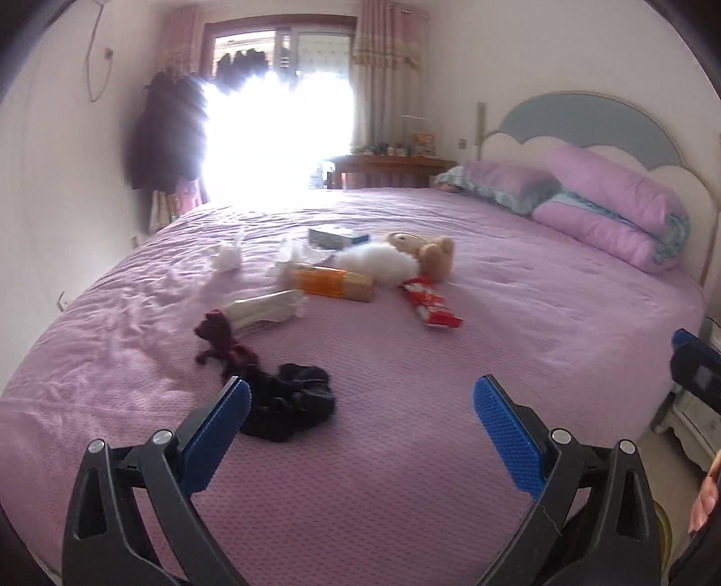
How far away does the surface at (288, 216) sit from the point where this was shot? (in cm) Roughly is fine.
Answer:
83 centimeters
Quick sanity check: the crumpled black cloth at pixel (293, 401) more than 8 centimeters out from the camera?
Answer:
yes
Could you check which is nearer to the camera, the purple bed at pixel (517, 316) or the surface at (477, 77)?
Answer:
the purple bed at pixel (517, 316)
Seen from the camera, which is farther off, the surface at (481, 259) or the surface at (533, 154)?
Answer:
the surface at (533, 154)
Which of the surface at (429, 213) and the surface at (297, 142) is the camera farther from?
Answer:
the surface at (297, 142)
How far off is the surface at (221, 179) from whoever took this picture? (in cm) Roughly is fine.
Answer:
231 centimeters
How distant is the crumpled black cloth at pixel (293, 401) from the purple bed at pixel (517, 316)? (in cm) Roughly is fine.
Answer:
30 centimeters
